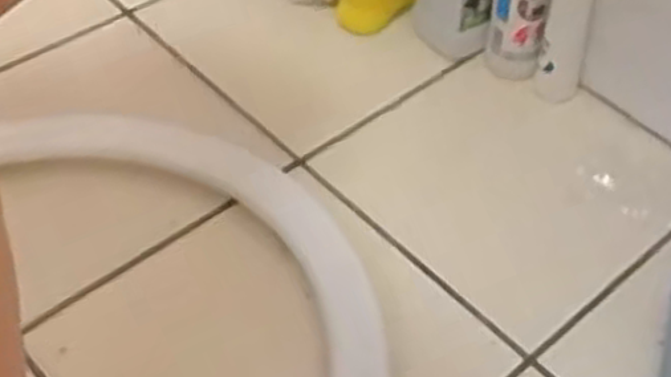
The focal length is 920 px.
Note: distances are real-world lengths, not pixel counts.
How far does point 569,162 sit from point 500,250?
14.4 centimetres

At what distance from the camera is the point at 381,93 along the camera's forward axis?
105.5 cm

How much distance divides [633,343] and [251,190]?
0.377 meters

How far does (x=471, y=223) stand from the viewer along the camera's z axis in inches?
34.38

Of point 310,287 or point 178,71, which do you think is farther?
point 178,71

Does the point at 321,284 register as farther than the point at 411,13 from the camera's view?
No

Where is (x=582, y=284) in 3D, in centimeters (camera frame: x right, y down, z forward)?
(21.8, 8.5, 79.6)

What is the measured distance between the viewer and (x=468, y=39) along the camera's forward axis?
3.247 feet

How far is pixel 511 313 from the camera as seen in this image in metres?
0.785

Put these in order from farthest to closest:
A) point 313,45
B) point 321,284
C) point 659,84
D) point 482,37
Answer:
point 313,45 > point 482,37 > point 659,84 > point 321,284

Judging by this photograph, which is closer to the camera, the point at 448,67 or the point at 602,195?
the point at 602,195

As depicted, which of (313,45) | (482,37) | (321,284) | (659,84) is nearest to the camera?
(321,284)

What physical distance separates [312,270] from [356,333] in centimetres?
7.9

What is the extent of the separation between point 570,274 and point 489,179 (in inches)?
5.98

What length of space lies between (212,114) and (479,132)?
27.8 cm

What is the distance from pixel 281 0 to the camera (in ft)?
3.693

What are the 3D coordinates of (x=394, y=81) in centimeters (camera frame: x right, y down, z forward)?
(6.8, -12.1, 104.8)

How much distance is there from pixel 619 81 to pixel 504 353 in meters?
0.339

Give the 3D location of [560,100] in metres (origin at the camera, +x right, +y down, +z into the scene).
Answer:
(0.246, -0.097, 0.992)

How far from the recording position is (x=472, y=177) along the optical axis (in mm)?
926

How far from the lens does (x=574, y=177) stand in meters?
0.904

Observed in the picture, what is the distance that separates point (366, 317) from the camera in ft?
2.504

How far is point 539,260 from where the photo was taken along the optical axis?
0.827m
